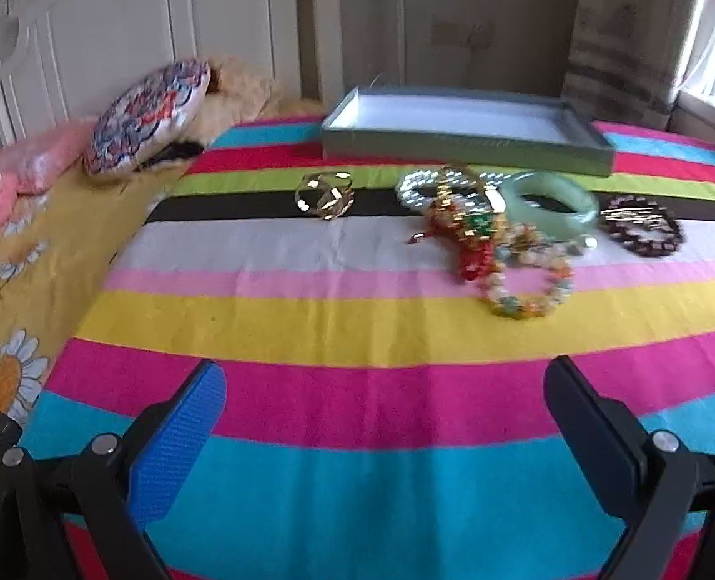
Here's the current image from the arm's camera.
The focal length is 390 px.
The photo places the empty tray at (466, 148) at a depth of 32 centimeters.
The distance between the lens and the bed at (325, 319) is 21 centimeters.
The point at (343, 325) is at a depth of 20 centimeters.
distance from the empty tray at (466, 148) to the bed at (325, 319) is roughly 22 centimeters
The nearer to the camera, of the point at (585, 35) and the point at (439, 305), is the point at (439, 305).
Between the point at (527, 141) and the point at (210, 122), the one more in the foreground is the point at (527, 141).
The depth of the point at (677, 249) is 22 centimeters.
The depth of the point at (190, 212) is 30 centimeters.
